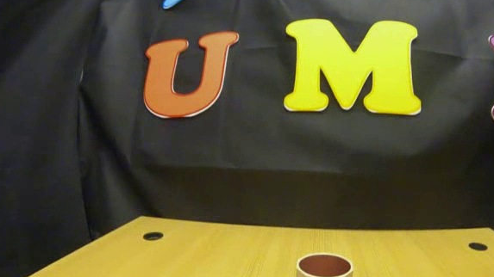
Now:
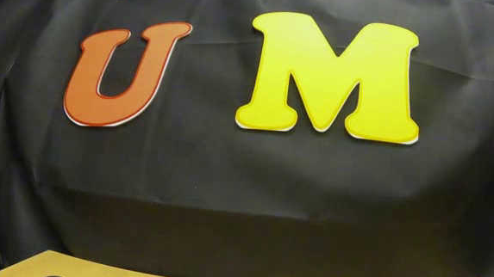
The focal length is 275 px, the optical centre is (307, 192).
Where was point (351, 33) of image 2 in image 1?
[362, 31]
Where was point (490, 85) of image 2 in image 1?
[483, 63]
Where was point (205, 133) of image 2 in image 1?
[263, 116]
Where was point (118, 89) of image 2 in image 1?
[190, 88]
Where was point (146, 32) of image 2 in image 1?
[201, 41]
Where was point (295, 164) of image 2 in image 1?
[330, 134]
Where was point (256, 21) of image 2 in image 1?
[288, 29]
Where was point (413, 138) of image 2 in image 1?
[417, 110]
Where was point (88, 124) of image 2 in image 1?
[170, 116]
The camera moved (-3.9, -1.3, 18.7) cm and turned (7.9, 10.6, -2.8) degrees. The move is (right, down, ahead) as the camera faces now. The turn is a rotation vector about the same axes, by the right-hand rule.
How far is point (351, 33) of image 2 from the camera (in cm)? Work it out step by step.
In image 1: (362, 31)
Lens distortion: too large to triangulate
Depth by eye ~ 44.8 cm
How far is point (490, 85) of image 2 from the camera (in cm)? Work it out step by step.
In image 1: (483, 63)
Lens distortion: too large to triangulate
Depth by eye ~ 47.2 cm
